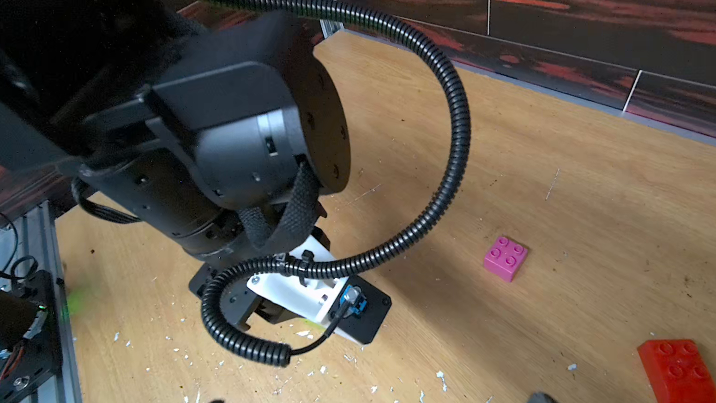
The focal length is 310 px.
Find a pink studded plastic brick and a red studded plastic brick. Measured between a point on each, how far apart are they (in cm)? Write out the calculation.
Pink studded plastic brick: pixel (506, 255), depth ≈ 31.5 cm
Red studded plastic brick: pixel (678, 375), depth ≈ 23.0 cm
Difference across the image ≈ 11.9 cm
Depth difference = 31.5 − 23.0 = 8.5 cm
Distance = √(difference across the image² + depth difference²) = √(11.9² + 8.5²) = 14.6 cm
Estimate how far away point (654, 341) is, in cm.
24.9
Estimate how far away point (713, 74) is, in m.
0.34
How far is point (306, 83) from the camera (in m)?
0.13
